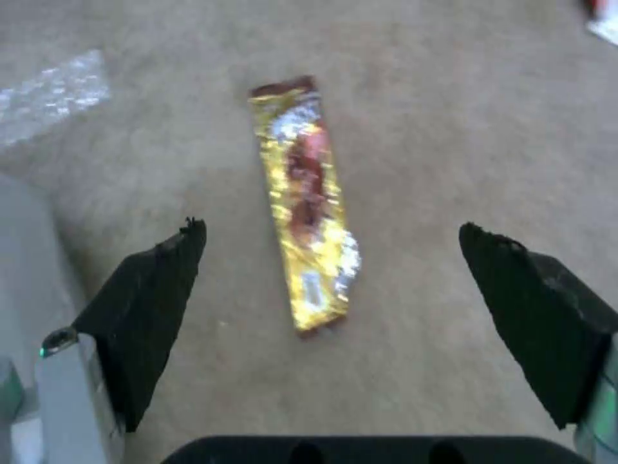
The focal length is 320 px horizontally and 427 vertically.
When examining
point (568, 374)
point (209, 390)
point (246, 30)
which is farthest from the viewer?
point (246, 30)

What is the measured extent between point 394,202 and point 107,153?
0.310m

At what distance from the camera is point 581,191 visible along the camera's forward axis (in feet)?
1.249

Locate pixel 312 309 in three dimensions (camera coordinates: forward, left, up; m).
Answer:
(0.307, -0.002, -0.055)

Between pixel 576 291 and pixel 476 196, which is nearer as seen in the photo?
pixel 576 291

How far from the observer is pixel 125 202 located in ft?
1.048

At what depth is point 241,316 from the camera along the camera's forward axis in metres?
0.312

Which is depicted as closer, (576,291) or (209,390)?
(576,291)

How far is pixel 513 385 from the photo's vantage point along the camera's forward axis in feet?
1.083

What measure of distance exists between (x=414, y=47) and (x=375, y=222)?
181mm

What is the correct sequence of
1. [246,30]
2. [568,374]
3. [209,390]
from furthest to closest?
1. [246,30]
2. [209,390]
3. [568,374]

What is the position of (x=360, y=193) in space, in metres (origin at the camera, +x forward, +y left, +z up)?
(0.347, -0.056, 0.034)

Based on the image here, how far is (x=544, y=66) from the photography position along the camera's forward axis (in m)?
0.407

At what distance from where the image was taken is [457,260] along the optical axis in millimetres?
347

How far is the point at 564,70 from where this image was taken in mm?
409

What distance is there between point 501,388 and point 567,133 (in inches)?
10.18

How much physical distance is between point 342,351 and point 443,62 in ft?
0.963

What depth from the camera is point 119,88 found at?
339mm

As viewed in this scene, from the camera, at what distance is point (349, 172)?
350 mm

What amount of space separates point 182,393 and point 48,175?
0.706 feet

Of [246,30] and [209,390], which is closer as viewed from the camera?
[209,390]

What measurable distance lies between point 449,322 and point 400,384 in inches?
2.87

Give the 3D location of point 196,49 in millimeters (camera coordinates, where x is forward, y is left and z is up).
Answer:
(357, 130, 159)
